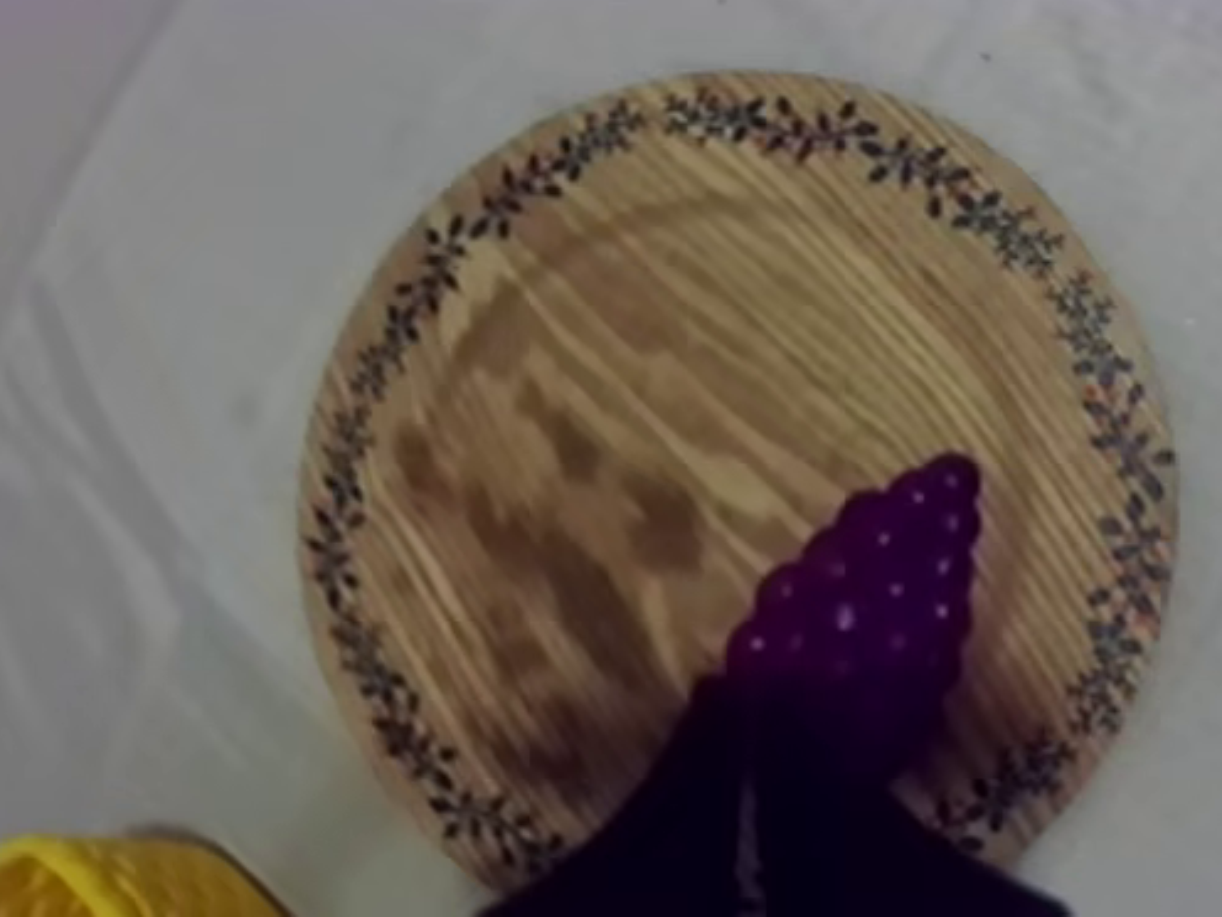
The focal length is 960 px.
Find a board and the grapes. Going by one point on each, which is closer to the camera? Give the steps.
Board: pixel (592, 385), depth: about 35.7 cm
Grapes: pixel (865, 595), depth: about 32.0 cm
Comparison: 32.0 < 35.7
Closer: grapes
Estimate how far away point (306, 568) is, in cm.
37.0
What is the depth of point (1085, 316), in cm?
31.9
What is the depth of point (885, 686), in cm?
31.5
